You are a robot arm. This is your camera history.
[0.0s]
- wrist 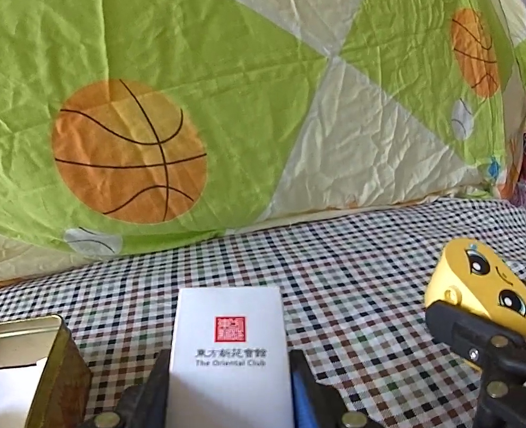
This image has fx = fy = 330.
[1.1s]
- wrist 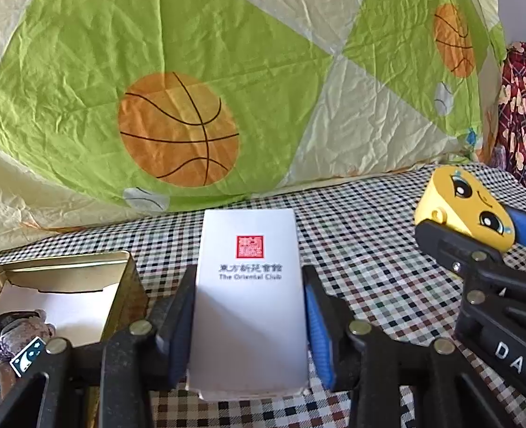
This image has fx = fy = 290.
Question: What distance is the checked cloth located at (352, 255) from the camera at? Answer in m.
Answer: About 0.292 m.

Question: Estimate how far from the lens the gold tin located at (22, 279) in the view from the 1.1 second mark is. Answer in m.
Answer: 0.235 m, roughly.

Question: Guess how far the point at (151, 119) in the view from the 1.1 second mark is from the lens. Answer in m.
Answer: About 0.328 m from the camera.

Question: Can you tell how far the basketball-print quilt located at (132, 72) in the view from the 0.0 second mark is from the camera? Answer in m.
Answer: 0.277 m from the camera.

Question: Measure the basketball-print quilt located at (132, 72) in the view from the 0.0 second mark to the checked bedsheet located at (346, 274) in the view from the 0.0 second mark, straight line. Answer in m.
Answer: Just about 0.283 m.

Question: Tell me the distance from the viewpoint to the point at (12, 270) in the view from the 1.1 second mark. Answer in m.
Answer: Maybe 0.229 m.

